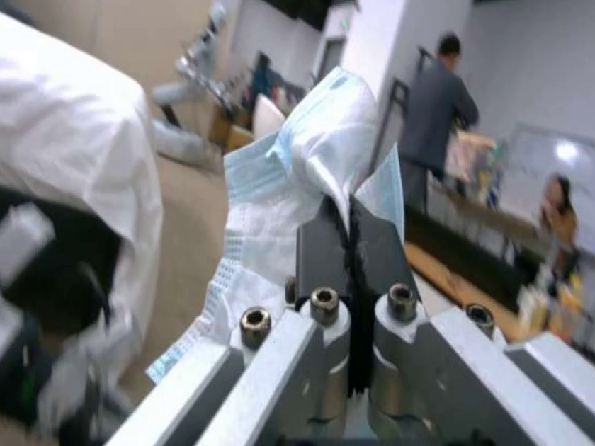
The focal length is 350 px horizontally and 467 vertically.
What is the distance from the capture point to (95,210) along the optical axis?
0.778 m

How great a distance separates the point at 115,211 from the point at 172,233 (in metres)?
1.190

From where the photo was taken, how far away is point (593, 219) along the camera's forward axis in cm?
324.1

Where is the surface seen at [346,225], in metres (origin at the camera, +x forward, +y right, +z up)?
(0.128, 0.018, -0.001)

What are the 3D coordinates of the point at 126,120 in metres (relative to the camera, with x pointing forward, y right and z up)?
(0.855, -0.419, 0.190)

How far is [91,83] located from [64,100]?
0.075 m

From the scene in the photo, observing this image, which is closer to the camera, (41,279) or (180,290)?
(41,279)

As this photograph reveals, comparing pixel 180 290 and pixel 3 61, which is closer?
pixel 3 61

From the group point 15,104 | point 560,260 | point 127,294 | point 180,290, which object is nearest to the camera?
point 15,104

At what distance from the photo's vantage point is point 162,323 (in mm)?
1255

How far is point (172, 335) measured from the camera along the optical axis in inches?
48.08

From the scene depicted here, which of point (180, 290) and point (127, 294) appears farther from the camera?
point (180, 290)

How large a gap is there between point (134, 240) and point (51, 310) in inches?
11.13

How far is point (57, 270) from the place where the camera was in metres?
0.849

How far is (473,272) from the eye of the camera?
167.2cm

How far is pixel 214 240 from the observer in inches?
85.18

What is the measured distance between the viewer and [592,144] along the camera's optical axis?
128.22 inches

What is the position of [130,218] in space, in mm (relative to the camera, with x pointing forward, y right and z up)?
(855, -407, 9)

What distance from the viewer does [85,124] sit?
800 mm

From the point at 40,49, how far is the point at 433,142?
2339 mm

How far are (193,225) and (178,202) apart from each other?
353 millimetres

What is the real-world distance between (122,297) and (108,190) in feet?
0.700

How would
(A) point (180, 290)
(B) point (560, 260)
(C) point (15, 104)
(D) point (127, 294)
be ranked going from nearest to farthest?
(C) point (15, 104) < (D) point (127, 294) < (A) point (180, 290) < (B) point (560, 260)
